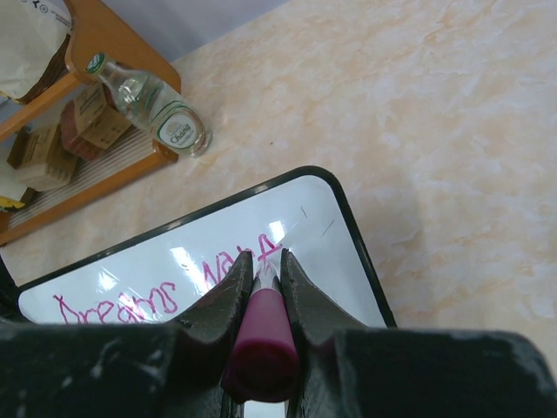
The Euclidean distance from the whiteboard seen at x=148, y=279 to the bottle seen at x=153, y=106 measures 23.6 centimeters.
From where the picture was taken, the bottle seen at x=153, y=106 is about 40.1 centimeters away.
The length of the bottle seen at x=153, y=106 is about 16.6 centimeters.
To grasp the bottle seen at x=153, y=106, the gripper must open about 6.3 centimeters.
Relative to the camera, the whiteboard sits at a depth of 25.0 centimeters.
